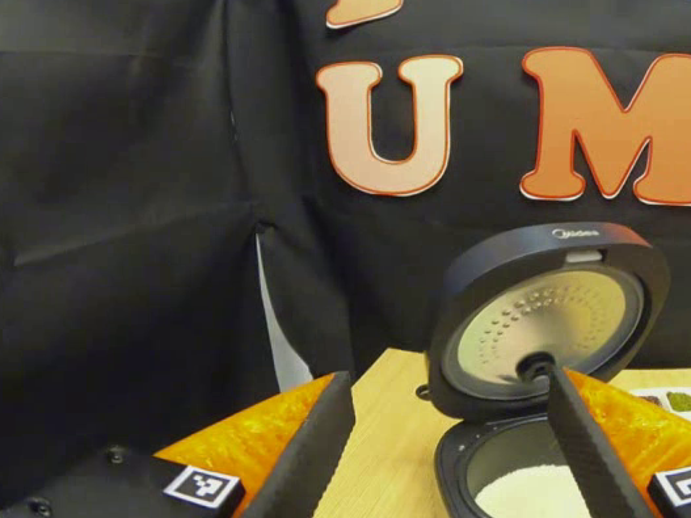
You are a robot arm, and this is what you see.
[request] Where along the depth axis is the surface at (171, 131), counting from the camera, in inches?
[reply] 32.0
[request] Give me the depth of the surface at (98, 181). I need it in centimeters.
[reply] 66.8
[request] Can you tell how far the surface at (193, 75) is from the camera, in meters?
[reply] 0.846
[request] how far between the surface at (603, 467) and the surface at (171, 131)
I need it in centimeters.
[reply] 92.8
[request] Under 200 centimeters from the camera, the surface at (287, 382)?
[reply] Yes.
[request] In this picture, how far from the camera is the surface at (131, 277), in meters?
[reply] 0.742
